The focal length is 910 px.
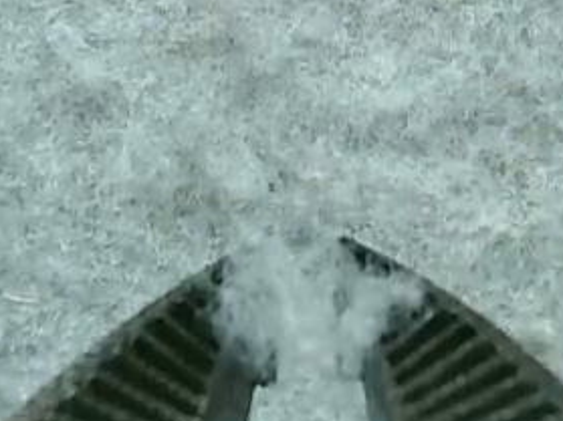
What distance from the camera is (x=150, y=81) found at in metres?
0.180

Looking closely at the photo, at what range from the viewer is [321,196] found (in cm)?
17.1

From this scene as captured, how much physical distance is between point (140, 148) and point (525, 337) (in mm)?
80

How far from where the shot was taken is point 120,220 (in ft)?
0.570

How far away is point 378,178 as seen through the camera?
17.1cm

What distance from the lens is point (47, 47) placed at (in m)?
0.184

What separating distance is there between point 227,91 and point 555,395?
100 mm

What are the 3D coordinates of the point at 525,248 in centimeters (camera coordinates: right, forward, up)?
(4.5, 16.5, -0.7)

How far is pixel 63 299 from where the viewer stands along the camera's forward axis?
171 millimetres

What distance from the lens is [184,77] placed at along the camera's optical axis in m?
0.180

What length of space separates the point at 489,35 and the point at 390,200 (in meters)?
0.040

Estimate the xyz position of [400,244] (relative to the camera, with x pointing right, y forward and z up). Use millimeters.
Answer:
(22, 167, -6)

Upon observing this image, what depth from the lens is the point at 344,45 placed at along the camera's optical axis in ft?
0.586

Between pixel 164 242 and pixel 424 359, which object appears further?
pixel 164 242

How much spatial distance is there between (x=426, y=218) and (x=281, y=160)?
0.030 metres

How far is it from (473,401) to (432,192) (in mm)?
73

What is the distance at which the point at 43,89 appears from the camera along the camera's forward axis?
18.2 cm

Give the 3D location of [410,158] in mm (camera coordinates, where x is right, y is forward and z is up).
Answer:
(24, 171, 10)

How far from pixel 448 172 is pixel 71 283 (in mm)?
73
